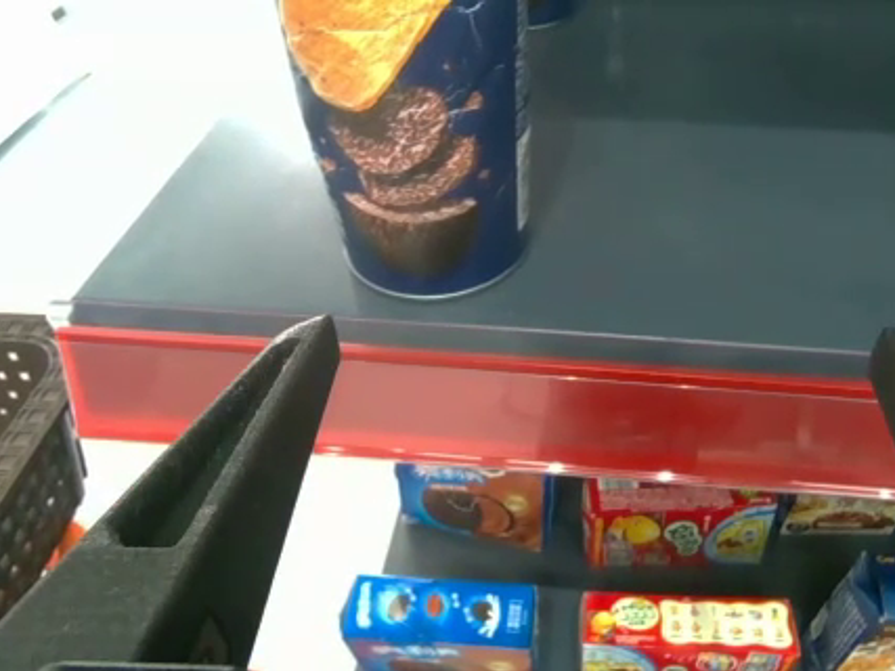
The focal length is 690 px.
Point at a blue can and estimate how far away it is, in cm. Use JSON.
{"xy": [411, 87], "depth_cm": 17.3}
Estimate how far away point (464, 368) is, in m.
0.212
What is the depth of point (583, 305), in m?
0.221
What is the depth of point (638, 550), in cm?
56.1
